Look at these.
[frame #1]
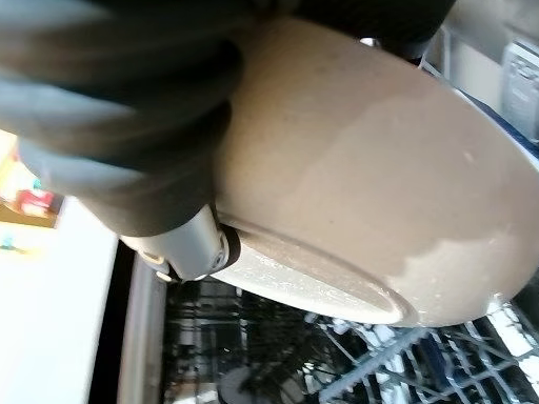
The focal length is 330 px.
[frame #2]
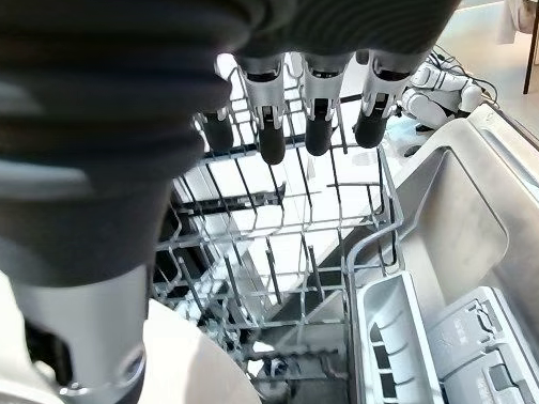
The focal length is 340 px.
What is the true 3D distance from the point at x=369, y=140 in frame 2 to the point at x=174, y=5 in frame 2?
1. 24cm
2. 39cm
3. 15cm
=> 3.
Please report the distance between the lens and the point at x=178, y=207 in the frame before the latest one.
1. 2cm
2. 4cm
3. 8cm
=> 3.
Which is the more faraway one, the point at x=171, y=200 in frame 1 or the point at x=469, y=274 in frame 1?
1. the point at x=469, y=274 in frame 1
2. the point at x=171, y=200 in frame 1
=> 1.
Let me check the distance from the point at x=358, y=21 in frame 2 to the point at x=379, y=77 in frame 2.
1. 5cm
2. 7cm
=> 2.
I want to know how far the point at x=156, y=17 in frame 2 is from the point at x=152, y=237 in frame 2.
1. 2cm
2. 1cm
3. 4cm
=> 3.
